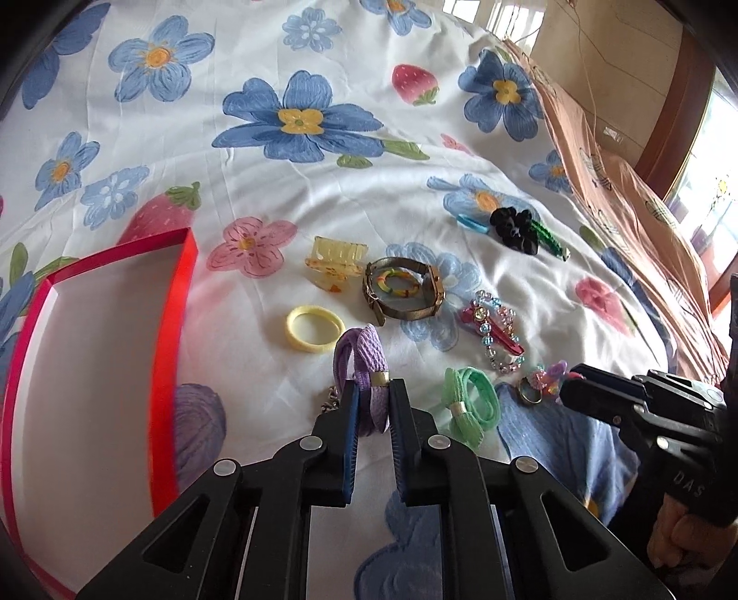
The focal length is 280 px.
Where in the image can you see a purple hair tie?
(367, 365)

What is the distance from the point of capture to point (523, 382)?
0.182 metres

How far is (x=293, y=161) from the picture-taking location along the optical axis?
1.035ft

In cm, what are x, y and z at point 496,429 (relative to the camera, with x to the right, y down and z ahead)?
(7.3, 6.7, 15.0)

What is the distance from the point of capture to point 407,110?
481 millimetres

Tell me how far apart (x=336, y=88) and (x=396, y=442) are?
0.576 metres

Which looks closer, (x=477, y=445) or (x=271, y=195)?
(x=477, y=445)

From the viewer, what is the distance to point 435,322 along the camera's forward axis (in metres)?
0.209

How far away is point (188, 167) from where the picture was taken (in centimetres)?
27.5

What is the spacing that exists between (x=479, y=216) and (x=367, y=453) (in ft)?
0.968

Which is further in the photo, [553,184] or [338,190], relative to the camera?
[553,184]

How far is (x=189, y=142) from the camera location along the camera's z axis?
301 mm

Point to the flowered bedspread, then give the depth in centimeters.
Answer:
[369,194], 28.8 centimeters

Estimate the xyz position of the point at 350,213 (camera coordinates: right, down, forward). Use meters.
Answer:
(-0.022, -0.099, 0.262)

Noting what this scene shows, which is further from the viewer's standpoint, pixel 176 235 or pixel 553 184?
pixel 553 184

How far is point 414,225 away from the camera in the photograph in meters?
0.271

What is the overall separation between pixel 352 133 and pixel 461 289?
0.345 meters

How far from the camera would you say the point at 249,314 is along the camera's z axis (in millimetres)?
185

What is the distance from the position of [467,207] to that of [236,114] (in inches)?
15.43
